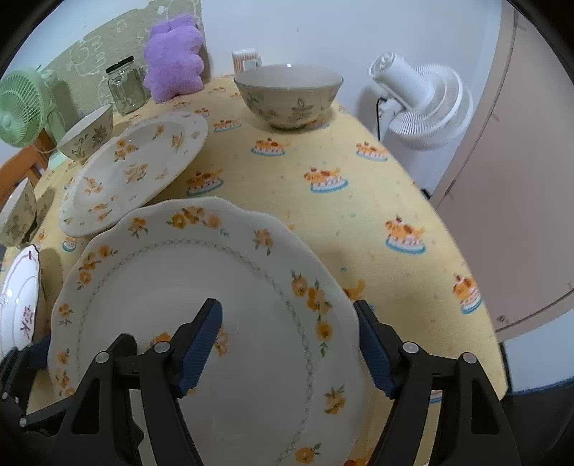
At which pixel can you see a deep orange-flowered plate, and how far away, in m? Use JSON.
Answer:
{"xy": [136, 169], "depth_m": 0.212}

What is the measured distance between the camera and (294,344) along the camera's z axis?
0.354ft

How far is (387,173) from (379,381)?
200 mm

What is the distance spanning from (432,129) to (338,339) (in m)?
0.526

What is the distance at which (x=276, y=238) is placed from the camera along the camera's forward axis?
0.122 meters

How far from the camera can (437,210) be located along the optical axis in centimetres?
102.8

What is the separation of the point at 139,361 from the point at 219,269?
0.077 meters

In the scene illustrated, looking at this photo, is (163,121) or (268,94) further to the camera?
(163,121)

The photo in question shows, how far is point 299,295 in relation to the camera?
4.45 inches

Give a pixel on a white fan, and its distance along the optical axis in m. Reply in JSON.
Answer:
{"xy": [423, 104], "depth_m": 0.385}

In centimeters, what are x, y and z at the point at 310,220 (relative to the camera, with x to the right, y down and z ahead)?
(1.9, -2.0, 17.2)

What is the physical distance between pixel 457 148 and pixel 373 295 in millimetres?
1105

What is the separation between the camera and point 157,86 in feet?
1.029

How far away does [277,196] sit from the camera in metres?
0.186

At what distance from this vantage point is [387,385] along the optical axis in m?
0.063

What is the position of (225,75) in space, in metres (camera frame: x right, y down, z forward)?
(-0.150, -0.425, 0.416)

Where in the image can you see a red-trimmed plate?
[18, 298]

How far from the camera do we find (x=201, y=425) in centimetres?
8.8

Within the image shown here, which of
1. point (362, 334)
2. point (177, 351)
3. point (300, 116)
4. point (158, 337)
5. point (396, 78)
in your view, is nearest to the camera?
point (177, 351)

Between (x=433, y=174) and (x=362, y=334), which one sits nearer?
(x=362, y=334)
